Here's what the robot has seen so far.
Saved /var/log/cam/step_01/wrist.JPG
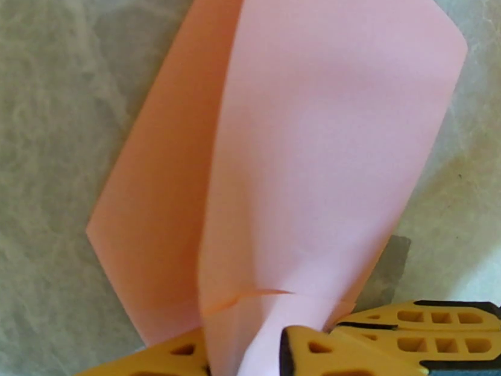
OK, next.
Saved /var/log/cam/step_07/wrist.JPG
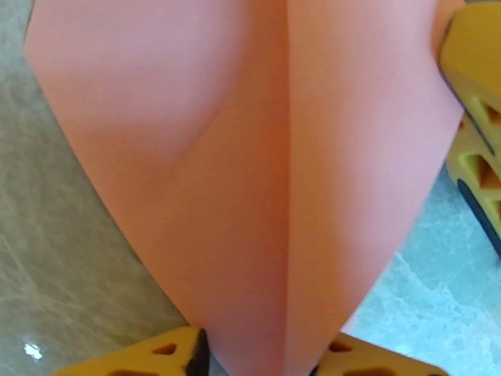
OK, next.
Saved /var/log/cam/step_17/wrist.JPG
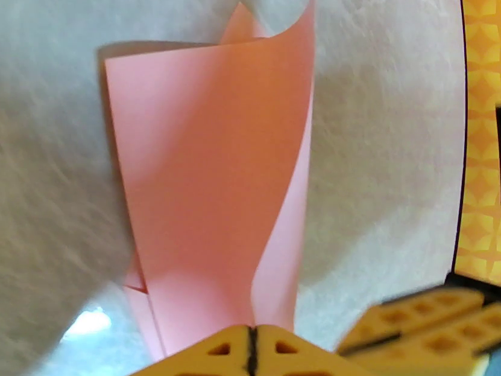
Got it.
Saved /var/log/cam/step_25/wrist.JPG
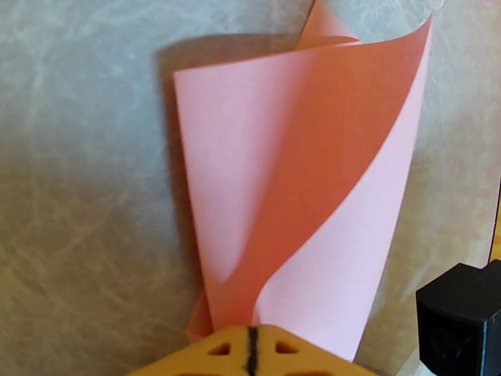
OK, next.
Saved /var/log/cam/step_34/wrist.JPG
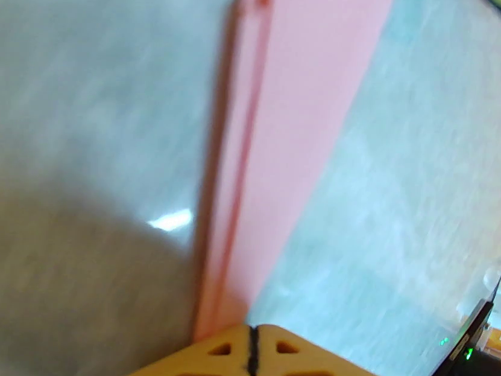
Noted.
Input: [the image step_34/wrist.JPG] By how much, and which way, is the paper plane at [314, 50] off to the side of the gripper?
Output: right: 2.2 centimeters
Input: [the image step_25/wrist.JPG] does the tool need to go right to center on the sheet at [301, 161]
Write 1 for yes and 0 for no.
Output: 1
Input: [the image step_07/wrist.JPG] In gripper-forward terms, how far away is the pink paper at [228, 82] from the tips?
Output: roughly 2.1 centimeters
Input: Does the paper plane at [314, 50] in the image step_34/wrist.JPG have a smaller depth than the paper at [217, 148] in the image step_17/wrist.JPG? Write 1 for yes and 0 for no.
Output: 1
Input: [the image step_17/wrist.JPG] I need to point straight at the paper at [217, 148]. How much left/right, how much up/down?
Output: right: 0.0 centimeters and up: 2.2 centimeters
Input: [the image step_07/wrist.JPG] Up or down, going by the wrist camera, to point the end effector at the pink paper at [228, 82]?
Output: up
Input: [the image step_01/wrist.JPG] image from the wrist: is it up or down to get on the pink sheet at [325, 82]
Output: up
